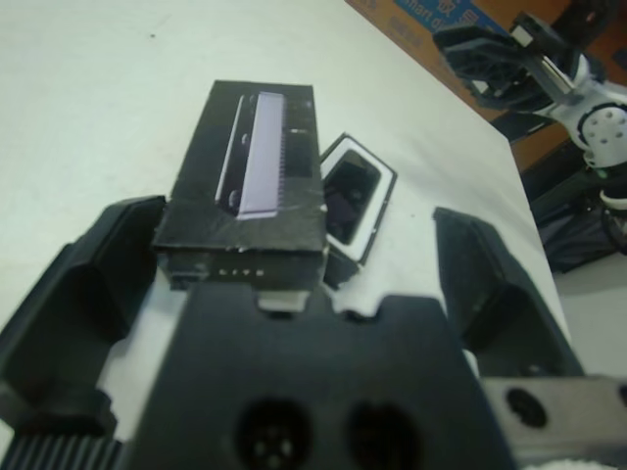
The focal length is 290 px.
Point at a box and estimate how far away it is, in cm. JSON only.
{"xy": [242, 220], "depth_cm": 9.5}
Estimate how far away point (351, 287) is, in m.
0.151
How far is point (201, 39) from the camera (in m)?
0.227
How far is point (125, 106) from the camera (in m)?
0.149
